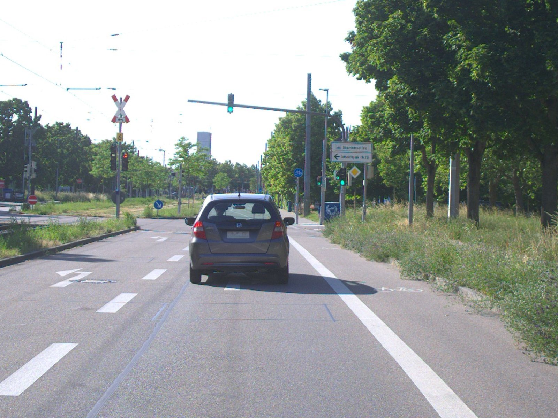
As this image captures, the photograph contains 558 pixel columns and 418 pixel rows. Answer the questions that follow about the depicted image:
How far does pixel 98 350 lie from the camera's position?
11.4m

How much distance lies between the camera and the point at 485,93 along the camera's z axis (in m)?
31.6

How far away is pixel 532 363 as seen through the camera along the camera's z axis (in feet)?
35.6

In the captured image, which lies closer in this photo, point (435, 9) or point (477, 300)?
point (477, 300)

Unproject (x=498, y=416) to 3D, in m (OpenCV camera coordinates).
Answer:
(1.52, 1.43, 8.31)

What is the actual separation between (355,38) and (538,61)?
2222cm

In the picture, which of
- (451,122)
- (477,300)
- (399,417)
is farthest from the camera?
(451,122)

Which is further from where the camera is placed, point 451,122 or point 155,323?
point 451,122

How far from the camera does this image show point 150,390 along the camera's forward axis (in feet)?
30.2

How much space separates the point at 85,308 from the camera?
1535cm

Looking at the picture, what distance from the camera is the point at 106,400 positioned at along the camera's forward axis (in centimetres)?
882

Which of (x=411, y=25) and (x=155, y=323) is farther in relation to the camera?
(x=411, y=25)

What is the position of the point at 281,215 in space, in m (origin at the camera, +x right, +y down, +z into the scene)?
(0.04, 0.10, 19.13)

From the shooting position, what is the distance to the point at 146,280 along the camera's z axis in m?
20.5

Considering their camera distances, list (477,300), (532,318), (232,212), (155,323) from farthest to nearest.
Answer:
(232,212) → (477,300) → (155,323) → (532,318)

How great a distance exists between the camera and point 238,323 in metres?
13.8

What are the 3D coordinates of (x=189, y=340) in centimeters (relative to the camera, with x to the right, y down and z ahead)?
(-92, 135, 1228)

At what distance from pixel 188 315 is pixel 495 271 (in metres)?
4.01

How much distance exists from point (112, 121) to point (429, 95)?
68.1 feet

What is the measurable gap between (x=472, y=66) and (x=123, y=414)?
2530 centimetres

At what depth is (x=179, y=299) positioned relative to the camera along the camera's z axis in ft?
55.7

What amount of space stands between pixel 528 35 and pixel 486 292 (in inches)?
748

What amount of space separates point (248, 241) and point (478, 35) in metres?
15.4
